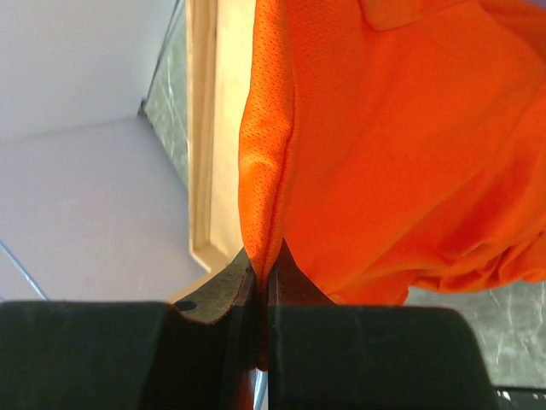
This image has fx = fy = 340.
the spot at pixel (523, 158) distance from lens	9.8 in
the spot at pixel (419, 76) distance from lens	7.5 in
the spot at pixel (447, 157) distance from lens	8.5 in
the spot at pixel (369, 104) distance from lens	6.8 in
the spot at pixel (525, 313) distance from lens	14.4 in
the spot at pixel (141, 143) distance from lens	32.1 in
